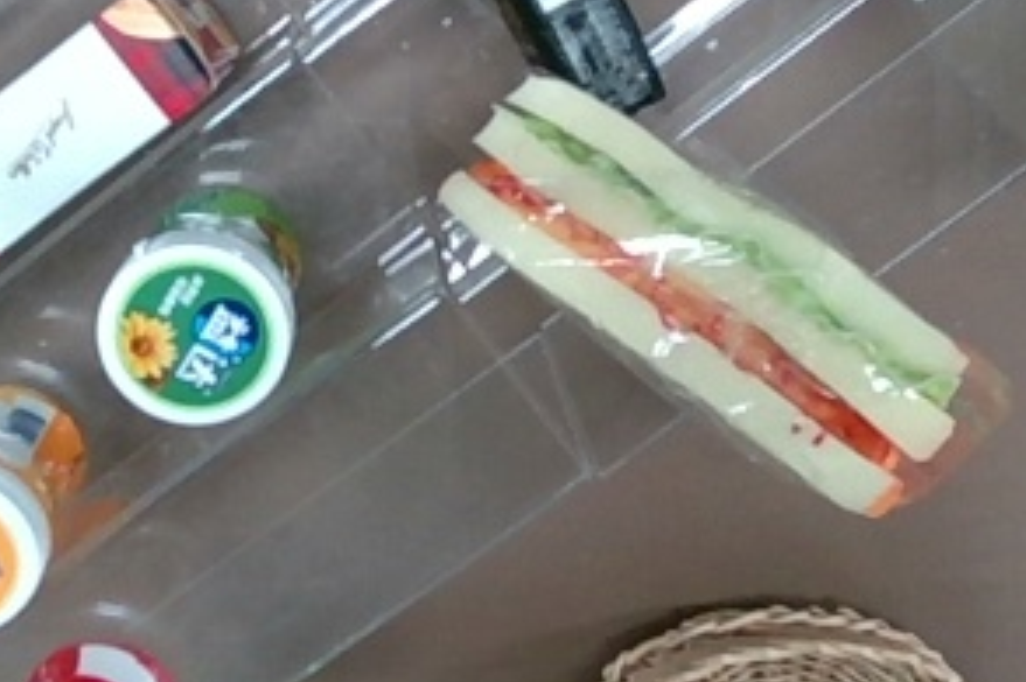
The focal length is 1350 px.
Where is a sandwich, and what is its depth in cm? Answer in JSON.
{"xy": [754, 316], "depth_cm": 33.0}
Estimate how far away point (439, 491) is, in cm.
57.4
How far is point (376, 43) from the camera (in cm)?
52.4
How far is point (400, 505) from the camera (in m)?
0.575
